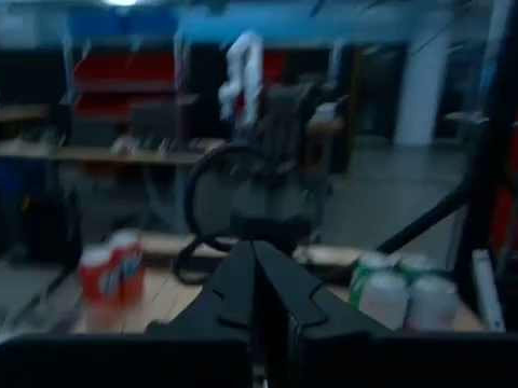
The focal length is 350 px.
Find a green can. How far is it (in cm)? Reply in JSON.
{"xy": [371, 262], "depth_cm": 58.3}
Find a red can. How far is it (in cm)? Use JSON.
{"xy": [124, 241], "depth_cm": 65.9}
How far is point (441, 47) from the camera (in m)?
4.391
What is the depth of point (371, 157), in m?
4.810
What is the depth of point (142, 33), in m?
3.558
